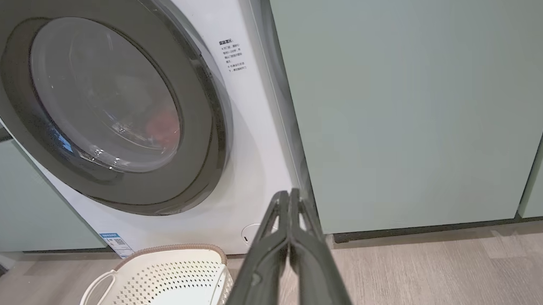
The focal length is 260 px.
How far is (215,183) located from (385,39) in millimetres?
382

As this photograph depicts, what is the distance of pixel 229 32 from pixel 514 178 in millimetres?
575

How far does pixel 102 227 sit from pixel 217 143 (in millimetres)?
507

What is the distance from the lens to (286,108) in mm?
470

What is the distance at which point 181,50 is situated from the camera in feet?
1.277

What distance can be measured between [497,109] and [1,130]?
98.6cm

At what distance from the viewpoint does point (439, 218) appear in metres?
0.534

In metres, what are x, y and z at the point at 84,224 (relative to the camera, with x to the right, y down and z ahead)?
(-0.520, 0.202, 0.742)

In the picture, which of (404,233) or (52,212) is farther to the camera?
(52,212)

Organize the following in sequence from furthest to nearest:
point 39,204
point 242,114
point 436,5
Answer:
point 39,204
point 242,114
point 436,5

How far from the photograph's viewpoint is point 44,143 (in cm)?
55.2

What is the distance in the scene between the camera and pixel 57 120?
0.548 m

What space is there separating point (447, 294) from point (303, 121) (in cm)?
46.0

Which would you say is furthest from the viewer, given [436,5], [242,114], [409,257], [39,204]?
[39,204]

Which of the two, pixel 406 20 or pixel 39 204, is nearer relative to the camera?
pixel 406 20

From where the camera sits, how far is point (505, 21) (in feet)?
1.084

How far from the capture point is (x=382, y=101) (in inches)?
16.38

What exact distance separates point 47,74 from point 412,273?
85.0cm

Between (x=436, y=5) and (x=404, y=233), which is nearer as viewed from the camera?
(x=436, y=5)

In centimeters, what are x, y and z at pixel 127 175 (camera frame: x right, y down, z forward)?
(-30.9, 5.1, 57.6)

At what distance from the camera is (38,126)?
1.763ft

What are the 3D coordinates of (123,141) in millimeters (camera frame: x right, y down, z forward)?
(-321, -23, 585)

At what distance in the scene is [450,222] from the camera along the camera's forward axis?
53.7cm
